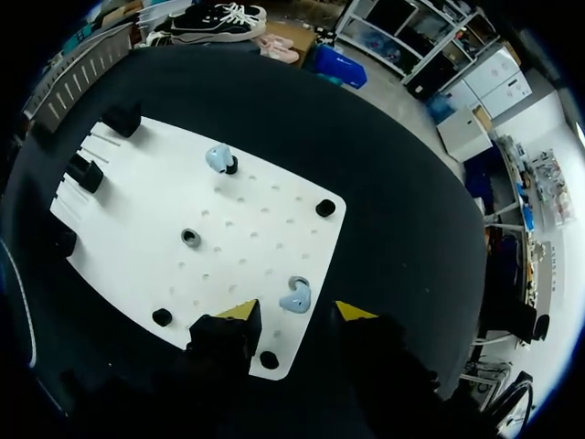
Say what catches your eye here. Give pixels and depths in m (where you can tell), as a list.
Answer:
- light blue earbud (294,294): 0.107 m
- grey ring (190,237)

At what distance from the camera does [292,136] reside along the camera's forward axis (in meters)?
0.170

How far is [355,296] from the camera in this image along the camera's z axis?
6.06 inches

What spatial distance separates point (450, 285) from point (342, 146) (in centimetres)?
23.6

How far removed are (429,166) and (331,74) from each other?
1020 mm

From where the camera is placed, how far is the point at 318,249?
5.75 inches

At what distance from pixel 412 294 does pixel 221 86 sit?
0.314 meters

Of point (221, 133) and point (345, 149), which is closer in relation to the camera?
point (221, 133)

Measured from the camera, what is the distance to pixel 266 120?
0.166 metres

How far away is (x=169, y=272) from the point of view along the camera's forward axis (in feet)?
0.365

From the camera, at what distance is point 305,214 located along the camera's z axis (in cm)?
14.9

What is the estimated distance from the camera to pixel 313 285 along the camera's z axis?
13.9 cm

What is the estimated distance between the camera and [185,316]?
0.108 metres

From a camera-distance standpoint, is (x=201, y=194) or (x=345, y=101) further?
(x=345, y=101)

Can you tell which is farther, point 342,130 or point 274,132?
point 342,130

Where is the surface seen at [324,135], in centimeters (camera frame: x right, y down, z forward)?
(2.8, -9.7, 18.1)

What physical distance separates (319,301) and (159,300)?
0.122 metres

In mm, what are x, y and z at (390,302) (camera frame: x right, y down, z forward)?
(92, 71, 164)
